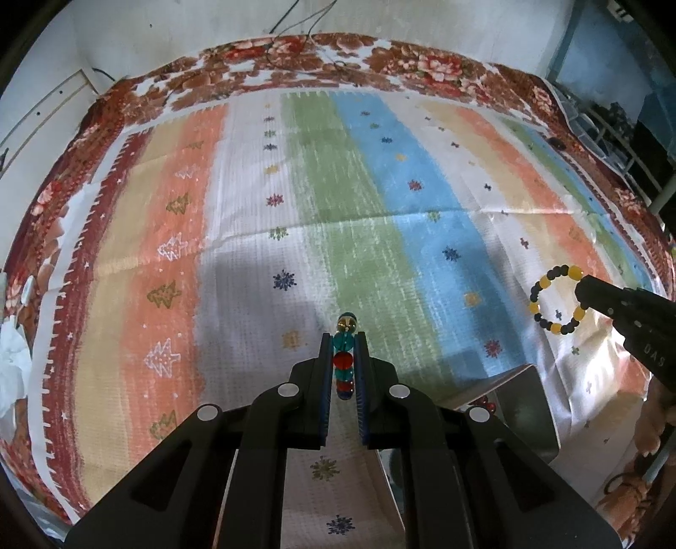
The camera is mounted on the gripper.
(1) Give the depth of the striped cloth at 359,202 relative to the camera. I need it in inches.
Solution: 12.5 in.
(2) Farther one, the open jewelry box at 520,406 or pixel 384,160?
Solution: Pixel 384,160.
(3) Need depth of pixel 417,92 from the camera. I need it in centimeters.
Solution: 56.9 cm.
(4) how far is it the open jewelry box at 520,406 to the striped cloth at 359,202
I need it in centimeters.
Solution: 29.1 cm.
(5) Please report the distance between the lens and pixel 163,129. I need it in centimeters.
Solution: 39.8 cm.
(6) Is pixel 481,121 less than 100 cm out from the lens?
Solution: Yes.
